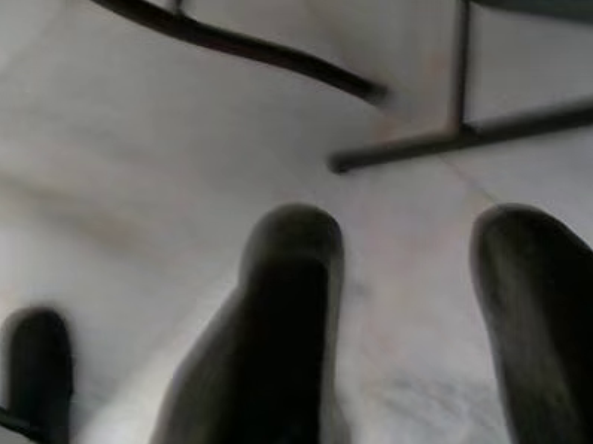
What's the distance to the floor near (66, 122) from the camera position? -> 66.4 centimetres.
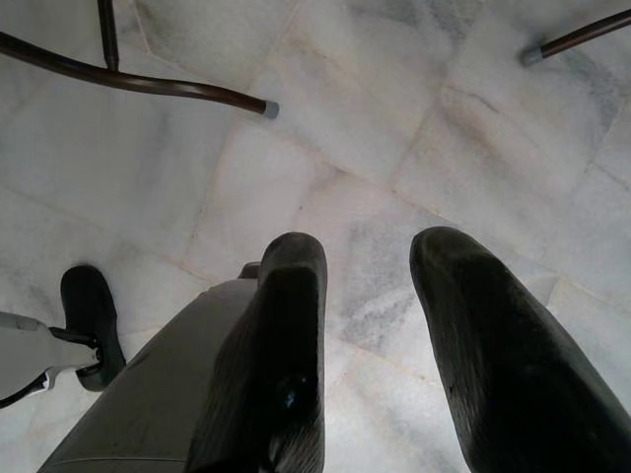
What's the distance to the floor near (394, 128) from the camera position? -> 64.2 centimetres.
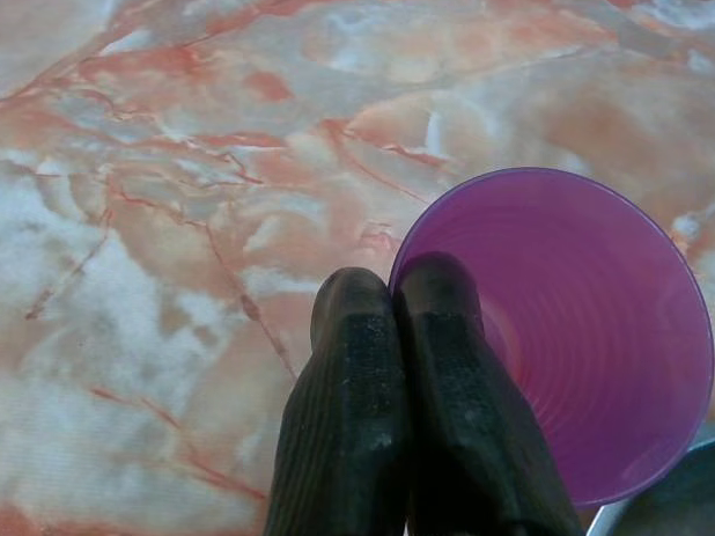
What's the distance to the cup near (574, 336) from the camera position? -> 14.2 centimetres.
